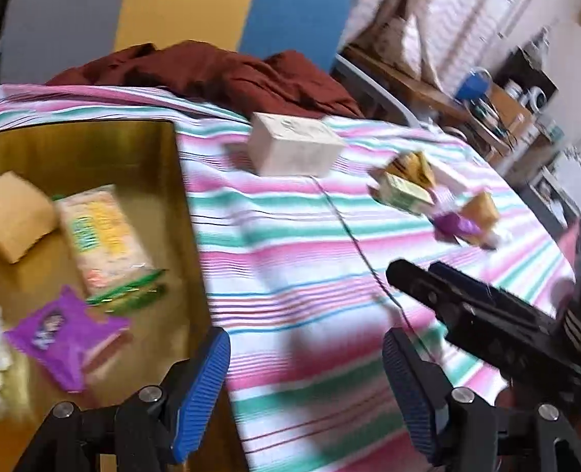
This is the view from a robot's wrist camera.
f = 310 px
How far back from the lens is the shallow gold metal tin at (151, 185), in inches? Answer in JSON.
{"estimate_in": 10.5}
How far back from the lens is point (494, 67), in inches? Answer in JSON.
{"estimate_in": 69.5}
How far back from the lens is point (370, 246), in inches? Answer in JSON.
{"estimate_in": 12.5}
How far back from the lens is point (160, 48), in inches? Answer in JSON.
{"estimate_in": 28.8}
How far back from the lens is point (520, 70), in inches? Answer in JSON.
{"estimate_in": 68.2}
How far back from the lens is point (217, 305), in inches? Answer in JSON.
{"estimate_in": 8.4}
